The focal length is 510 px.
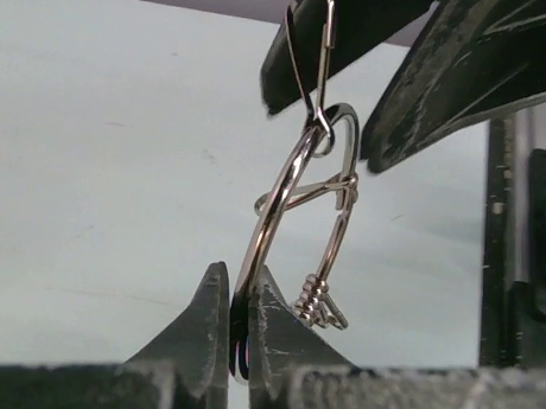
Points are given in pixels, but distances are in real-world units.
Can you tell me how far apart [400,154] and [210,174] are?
40.2cm

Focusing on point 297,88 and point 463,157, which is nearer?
point 297,88

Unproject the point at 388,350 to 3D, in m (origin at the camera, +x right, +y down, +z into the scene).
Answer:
(0.090, 0.115, 0.404)

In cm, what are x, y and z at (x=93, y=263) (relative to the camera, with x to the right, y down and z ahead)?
(-15.8, 5.2, 43.9)

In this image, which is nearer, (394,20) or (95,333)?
(394,20)

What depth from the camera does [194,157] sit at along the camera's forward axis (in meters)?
0.525

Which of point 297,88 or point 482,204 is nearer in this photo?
point 297,88

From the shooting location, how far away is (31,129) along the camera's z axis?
0.541 metres

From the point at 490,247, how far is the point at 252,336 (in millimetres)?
436

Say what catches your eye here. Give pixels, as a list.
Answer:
- keyring (278,205)

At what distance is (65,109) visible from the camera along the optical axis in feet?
1.849

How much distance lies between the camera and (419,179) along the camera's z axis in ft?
1.707

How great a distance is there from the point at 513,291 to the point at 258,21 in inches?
18.22

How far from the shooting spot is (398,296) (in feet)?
1.427

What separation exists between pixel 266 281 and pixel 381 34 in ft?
0.276

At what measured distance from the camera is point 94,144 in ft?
1.744

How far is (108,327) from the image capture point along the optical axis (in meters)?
0.402

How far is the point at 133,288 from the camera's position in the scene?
1.395 feet
